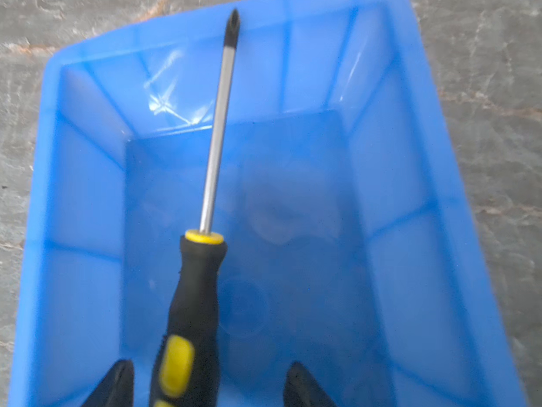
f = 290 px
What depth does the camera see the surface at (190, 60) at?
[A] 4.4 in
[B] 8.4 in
[A]
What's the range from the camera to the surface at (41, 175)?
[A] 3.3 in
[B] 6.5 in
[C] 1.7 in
[A]
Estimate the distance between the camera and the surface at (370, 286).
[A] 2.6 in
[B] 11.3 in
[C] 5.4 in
[C]
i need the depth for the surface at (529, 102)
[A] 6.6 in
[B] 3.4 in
[A]
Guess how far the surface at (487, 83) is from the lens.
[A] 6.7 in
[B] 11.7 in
[A]
